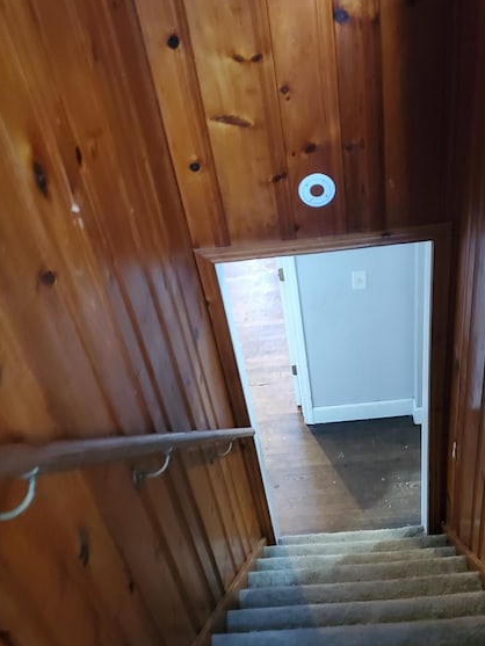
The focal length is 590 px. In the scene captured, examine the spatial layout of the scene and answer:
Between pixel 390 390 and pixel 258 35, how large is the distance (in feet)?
9.82

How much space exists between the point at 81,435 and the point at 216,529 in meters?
1.21

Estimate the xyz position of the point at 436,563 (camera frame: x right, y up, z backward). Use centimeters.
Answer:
(89, -110, -258)

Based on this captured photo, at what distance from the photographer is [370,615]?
2.13 m

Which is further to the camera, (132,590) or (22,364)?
(132,590)

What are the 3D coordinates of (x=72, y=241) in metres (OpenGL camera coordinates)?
(-0.36, 0.17, -1.33)

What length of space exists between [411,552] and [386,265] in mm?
1801

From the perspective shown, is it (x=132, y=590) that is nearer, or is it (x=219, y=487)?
(x=132, y=590)

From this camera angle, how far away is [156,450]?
1.54 metres

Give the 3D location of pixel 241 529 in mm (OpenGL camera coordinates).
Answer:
(-2, -1004, -2806)

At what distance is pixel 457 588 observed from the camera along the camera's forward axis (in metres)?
2.27

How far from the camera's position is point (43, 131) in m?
1.25

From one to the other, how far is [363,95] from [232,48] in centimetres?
45

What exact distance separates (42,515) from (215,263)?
1.46 metres

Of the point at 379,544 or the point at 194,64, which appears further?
the point at 379,544

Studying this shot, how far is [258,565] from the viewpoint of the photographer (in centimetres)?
290

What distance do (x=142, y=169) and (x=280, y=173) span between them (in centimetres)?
55

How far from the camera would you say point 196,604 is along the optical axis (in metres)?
1.94

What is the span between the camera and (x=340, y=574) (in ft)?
8.76

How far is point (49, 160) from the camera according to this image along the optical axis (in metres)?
1.27

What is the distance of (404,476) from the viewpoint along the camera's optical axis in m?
4.04

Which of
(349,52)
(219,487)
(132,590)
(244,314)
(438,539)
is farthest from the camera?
(244,314)

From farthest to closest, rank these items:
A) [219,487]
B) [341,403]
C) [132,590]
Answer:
[341,403], [219,487], [132,590]
